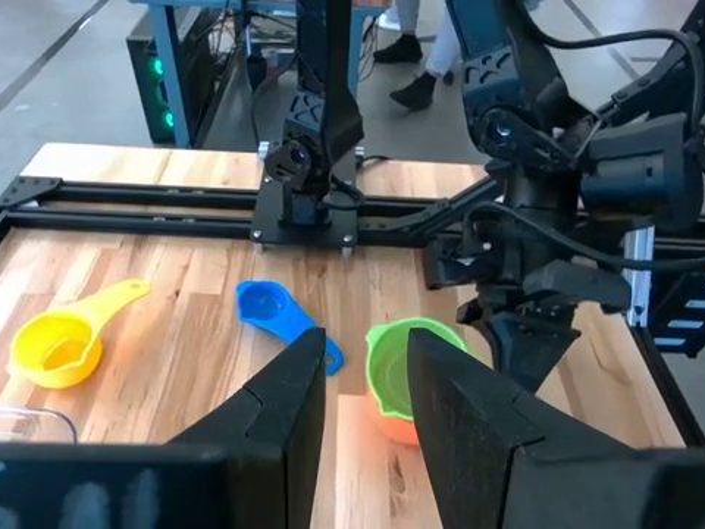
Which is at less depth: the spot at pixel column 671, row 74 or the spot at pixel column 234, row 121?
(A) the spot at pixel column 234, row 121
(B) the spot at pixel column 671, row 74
(B) the spot at pixel column 671, row 74
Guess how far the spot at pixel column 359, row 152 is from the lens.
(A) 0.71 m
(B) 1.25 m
(A) 0.71 m
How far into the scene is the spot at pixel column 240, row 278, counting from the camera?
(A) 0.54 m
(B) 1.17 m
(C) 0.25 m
(A) 0.54 m
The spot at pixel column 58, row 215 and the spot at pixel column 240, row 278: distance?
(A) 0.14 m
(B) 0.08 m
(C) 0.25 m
(C) 0.25 m
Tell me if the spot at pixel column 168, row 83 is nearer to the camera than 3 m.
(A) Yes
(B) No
(A) Yes
